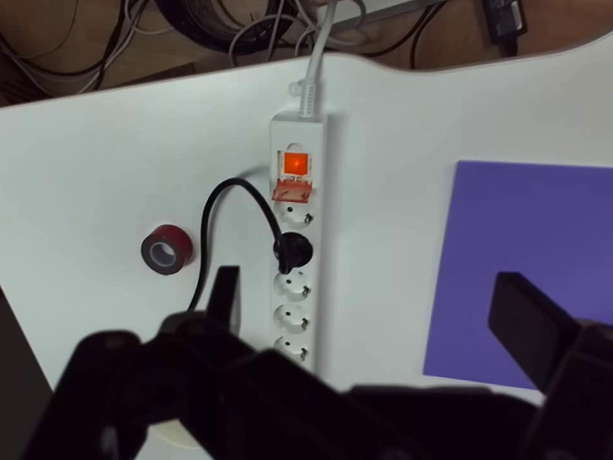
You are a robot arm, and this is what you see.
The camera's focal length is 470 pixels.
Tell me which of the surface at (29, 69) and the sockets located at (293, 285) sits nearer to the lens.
the sockets located at (293, 285)
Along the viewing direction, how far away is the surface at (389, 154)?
44.6 cm
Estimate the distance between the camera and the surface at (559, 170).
43.1 cm
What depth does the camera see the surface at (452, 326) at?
51.5 cm
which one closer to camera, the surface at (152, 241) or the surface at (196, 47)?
the surface at (152, 241)
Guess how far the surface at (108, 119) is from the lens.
47.3 cm
